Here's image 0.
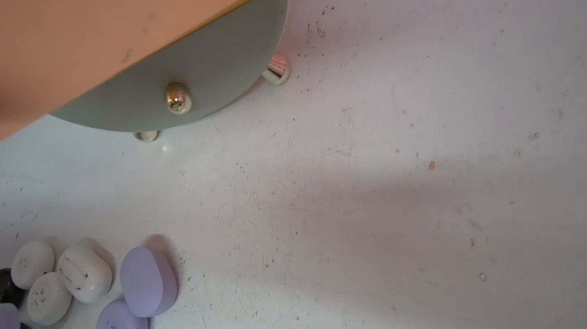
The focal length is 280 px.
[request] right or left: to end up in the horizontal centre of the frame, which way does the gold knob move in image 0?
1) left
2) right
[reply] 2
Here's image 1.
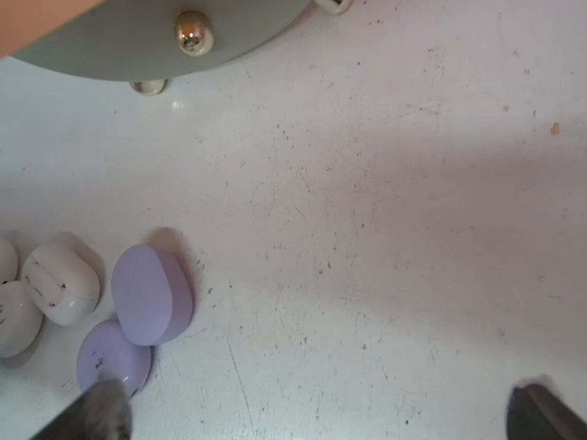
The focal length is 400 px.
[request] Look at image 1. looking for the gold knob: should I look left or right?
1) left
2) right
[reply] 1
